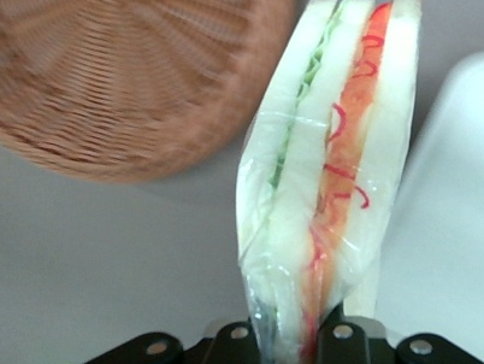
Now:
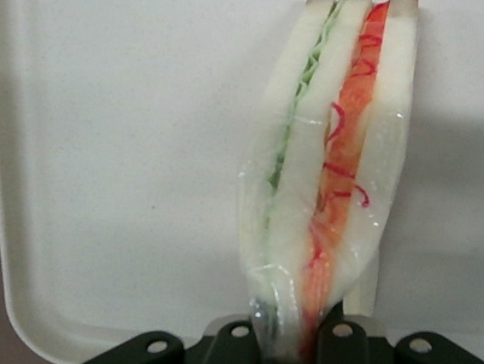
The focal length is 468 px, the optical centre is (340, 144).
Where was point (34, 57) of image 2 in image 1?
[422, 174]
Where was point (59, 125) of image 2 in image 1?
[416, 213]
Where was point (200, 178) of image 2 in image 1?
out of view
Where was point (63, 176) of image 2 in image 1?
[403, 239]
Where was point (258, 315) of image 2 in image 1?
on the gripper
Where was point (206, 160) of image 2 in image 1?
out of view
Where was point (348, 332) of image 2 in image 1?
on the gripper
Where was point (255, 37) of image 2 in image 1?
out of view
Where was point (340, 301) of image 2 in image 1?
on the gripper
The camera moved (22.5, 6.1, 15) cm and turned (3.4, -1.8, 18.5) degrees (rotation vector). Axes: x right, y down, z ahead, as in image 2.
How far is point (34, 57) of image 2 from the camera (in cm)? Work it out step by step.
In image 1: (422, 174)
Lens distortion: small
With the camera's turn undone = (422, 174) rotated by (-3.4, 1.8, -18.5) degrees = (447, 172)
Parallax in x = 447 - 34 = 413 px
Pixels from centre = 447 - 340 = 107 px
Depth = (focal length × move right - pixels from centre × move ahead) / parallax = (468 × 22.5 - 107 × 15) / 413 = (10530 - 1605) / 413 = 8925 / 413 = 21.6 cm
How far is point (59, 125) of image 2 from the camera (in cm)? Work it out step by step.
In image 1: (416, 213)
Lens distortion: small
With the camera's turn undone = (416, 213) rotated by (-3.4, 1.8, -18.5) degrees = (454, 211)
Parallax in x = 454 - 59 = 395 px
Pixels from centre = 454 - 340 = 114 px
Depth = (focal length × move right - pixels from centre × move ahead) / parallax = (468 × 22.5 - 114 × 15) / 395 = (10530 - 1710) / 395 = 8820 / 395 = 22.3 cm
